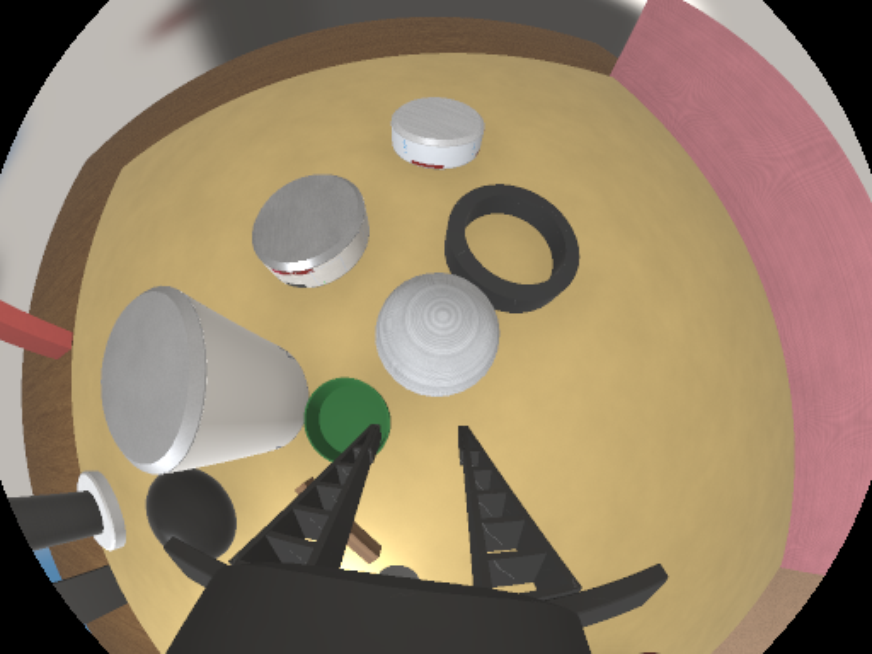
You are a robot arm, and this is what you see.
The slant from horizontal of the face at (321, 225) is 0 deg.
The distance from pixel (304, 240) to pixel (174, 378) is 12.2 cm.
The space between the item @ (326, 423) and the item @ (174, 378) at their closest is 0.5 cm.
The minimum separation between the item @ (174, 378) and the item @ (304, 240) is 4.3 cm.
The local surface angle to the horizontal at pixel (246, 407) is 90 deg.
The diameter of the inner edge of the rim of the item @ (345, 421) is 4.8 cm.
